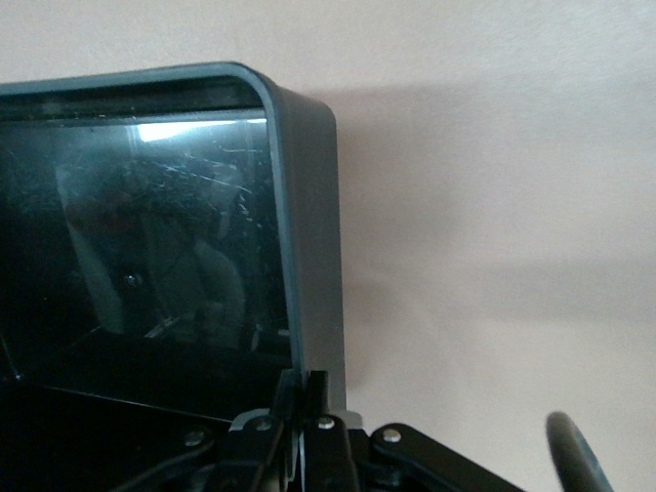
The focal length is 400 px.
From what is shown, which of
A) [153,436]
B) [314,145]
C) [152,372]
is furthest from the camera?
[152,372]

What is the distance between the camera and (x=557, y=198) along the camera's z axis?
0.22 m

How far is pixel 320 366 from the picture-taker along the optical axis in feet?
0.51

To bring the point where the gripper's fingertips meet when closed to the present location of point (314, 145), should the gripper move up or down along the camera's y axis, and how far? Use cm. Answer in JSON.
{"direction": "up", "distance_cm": 9.6}

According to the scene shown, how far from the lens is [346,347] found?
28.1 centimetres

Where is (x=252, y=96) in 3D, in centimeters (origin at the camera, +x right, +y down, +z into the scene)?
(-2.9, -5.6, 14.6)

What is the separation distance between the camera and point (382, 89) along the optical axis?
0.719 ft

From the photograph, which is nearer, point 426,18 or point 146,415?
point 426,18

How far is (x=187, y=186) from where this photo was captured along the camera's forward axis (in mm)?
221

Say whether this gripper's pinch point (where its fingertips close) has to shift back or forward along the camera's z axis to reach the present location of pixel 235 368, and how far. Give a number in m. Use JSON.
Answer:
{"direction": "forward", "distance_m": 0.095}

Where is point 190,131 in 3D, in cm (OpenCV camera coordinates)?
(-7.4, -6.1, 20.7)

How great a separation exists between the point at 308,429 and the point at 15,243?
25.0cm

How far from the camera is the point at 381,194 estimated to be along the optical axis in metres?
0.24

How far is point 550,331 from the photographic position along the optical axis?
242mm

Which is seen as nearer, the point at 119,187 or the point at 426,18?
the point at 426,18

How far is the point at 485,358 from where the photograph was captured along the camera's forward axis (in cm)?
25.8

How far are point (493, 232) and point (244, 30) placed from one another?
185 millimetres

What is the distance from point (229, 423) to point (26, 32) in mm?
288

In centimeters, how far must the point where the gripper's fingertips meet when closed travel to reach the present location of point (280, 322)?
8.0

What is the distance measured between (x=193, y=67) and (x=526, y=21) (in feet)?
0.56

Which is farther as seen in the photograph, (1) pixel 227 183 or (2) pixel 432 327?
(2) pixel 432 327

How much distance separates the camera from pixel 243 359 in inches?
10.06

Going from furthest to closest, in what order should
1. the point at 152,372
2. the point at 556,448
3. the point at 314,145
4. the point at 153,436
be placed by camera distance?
the point at 152,372
the point at 153,436
the point at 556,448
the point at 314,145

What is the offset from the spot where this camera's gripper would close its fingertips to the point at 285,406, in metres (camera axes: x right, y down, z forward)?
(-0.004, -0.007, -0.032)

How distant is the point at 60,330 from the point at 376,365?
0.748 ft

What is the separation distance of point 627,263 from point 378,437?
193 mm

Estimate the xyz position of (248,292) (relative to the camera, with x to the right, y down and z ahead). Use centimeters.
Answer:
(-4.9, 2.7, 23.9)
